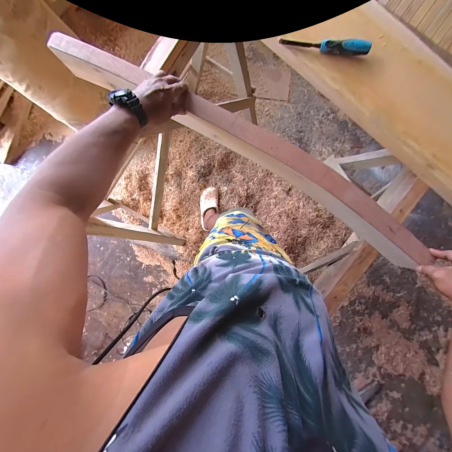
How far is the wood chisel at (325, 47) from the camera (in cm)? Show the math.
Opposite edges: (279, 43), (371, 43)
Actual size ≈ 24.6 cm
Size in pixels = 371 - 279 = 92 px
Focal length ≈ 200 px
Depth = focal length · actual size / size in pixels = 200 · 24.6 / 92 = 53.5 cm
